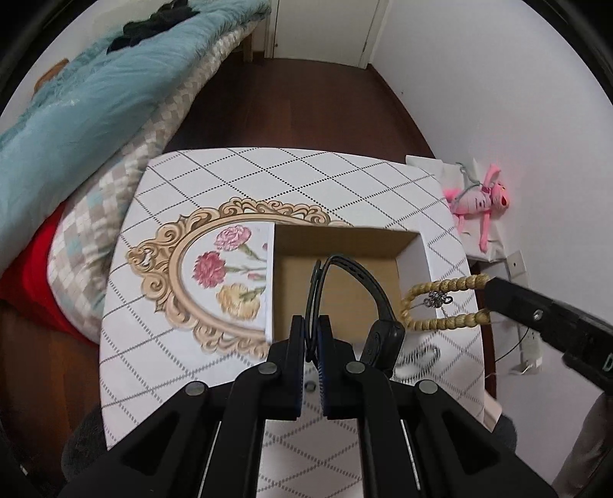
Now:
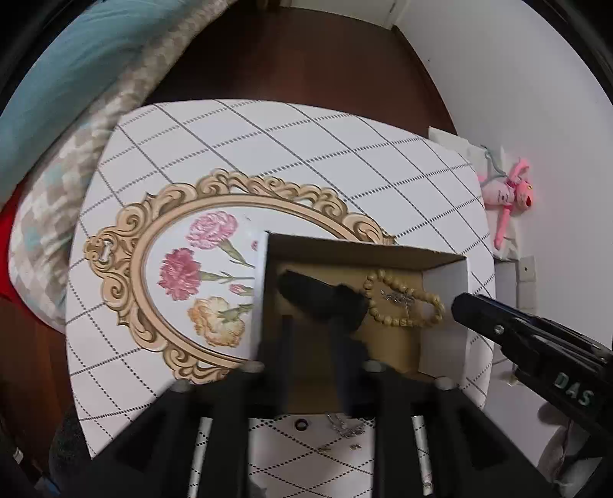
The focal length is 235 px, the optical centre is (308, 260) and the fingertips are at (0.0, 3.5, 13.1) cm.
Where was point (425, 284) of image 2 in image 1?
[399, 268]
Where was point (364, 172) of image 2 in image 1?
[341, 192]
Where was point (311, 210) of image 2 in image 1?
[303, 220]
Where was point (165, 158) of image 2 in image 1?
[193, 191]
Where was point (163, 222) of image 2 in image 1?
[195, 235]
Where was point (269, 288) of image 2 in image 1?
[277, 274]
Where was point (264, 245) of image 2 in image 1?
[272, 240]
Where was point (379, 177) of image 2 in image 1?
[353, 194]
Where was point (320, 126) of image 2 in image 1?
[305, 163]
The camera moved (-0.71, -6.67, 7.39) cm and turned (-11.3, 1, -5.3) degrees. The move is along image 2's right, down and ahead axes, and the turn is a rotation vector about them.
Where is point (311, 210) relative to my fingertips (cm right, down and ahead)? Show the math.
Same point in image 1: (303, 220)
Lens distortion: small
Corrected for the turn = (303, 220) rotated by (11.3, -1, 5.3) degrees = (305, 170)
Parallax in y = 170 - 210 = -40 px
Pixels from centre = 170 - 260 = -90 px
Depth = (focal length * move down - pixels from centre * move ahead) / parallax = (235 * (-6.67) - (-90) * 7.39) / (-40) = (-1567.45 - (-665.1)) / (-40) = -902.35 / (-40) = 22.6 cm
Right of the camera = (x - centre x) * depth / focal length = (311 - 308) * 22.6 / 235 = 0.3 cm
Down from the camera = (y - centre y) * depth / focal length = (210 - 260) * 22.6 / 235 = -4.8 cm
From the fingertips = (right, down, depth) - fingertips = (0.3, -4.8, 22.6) - (0.0, 3.5, 13.1) = (0.3, -8.3, 9.5) cm
If I closed now, would that point be between the fingertips? no
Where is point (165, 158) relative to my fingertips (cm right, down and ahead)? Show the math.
Same point in image 1: (193, 191)
Lens distortion: too large to triangulate
Depth: about 20.9 cm
Right of the camera: about -15.9 cm
Down from the camera: about -11.3 cm
From the fingertips = (right, down, depth) - fingertips = (-15.9, -11.3, 20.9) - (0.0, 3.5, 13.1) = (-15.9, -14.8, 7.8) cm
If I closed now, would that point be between the fingertips? no
